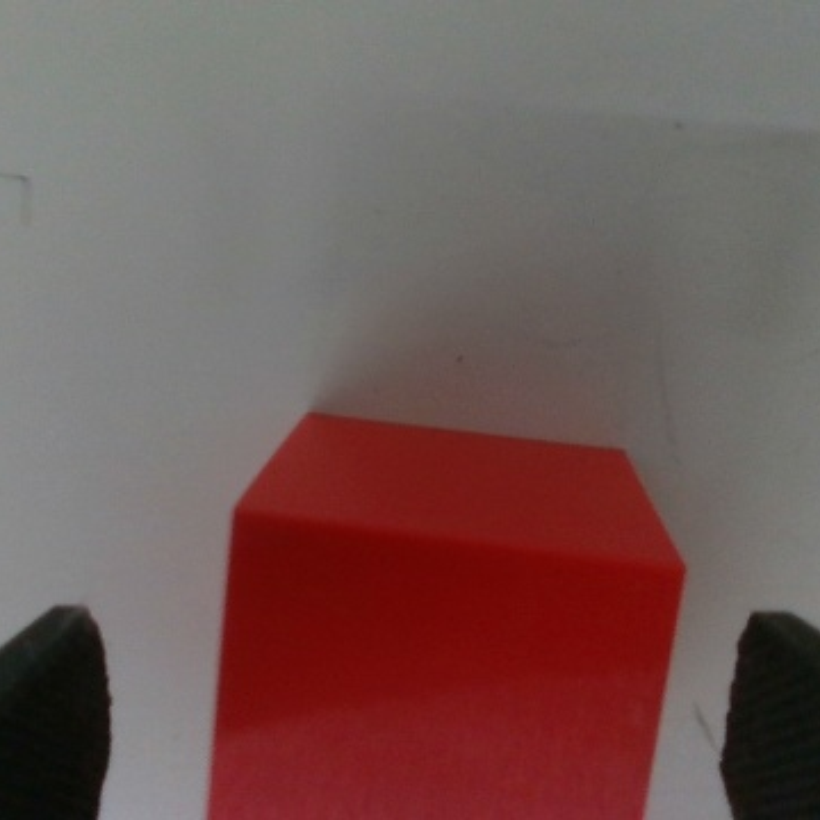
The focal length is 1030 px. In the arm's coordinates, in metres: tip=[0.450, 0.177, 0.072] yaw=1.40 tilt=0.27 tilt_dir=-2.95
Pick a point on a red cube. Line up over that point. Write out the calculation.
Red cube: at (445, 627)
Spot straight below the gripper: (410, 693)
Offset right in the image ≈ 0.003 m
Offset up in the image ≈ 0.011 m
Image right, in the arm's axes = (cos(yaw), sin(yaw)) = (cos(1.40), sin(1.40)) = (0.170, 0.985)
Image up, in the arm's axes = (-sin(yaw), cos(yaw)) = (-0.985, 0.170)
Move = offset right × image right + offset up × image up = 0.003 × (0.170, 0.985) + 0.011 × (-0.985, 0.170) = (-0.010, 0.005) m
Goal = tip + move = (0.450, 0.177) + (-0.010, 0.005) = (0.440, 0.182) m
Distance to move = √((-0.010)² + 0.005²) = 0.011 m
Lined up before moving (within 0.02 m)? 0.011 < 0.02, so yes
